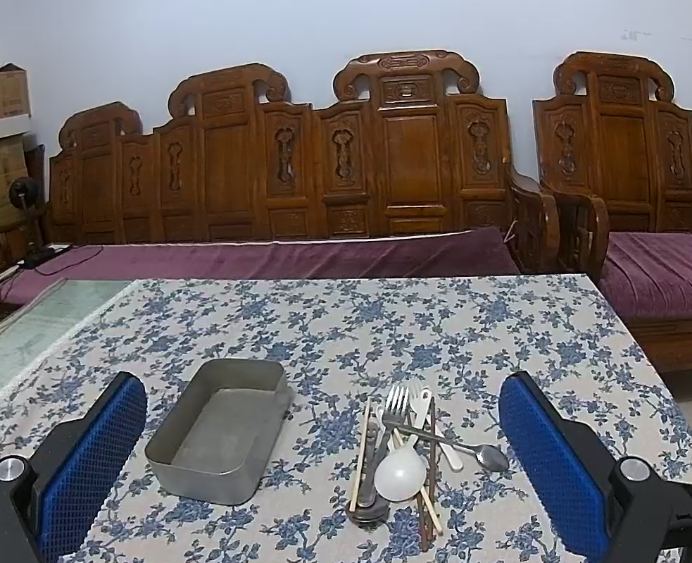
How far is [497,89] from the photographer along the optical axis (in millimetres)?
1378

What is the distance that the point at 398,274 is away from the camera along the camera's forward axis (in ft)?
3.927

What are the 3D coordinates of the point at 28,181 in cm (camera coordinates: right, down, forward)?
(-146.3, -44.5, 157.3)

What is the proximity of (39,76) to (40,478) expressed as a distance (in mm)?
2489

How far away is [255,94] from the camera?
1.523m

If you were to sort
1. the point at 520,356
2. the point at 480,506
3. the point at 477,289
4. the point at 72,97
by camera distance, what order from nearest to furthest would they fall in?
1. the point at 480,506
2. the point at 520,356
3. the point at 477,289
4. the point at 72,97

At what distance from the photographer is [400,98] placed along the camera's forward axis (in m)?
1.432

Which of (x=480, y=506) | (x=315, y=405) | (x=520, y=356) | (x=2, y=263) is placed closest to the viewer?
(x=480, y=506)

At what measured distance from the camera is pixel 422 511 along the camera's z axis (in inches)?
15.35

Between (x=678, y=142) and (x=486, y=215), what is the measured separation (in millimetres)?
860

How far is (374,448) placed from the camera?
0.483 meters

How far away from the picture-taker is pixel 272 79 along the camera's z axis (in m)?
1.491

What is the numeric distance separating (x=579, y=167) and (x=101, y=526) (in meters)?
1.621

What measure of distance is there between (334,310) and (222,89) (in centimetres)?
117.5

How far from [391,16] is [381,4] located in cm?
6.1

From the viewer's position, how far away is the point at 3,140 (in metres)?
1.558

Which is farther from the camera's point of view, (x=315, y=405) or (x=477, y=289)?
(x=477, y=289)

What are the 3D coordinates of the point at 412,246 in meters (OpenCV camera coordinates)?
(0.212, -0.109, 1.373)

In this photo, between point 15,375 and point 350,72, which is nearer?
point 15,375

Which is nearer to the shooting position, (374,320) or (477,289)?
(374,320)

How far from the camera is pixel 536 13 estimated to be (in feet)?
4.050

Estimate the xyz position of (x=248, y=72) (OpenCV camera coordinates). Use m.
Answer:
(-0.367, -0.795, 1.494)

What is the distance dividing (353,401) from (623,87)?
4.860 ft
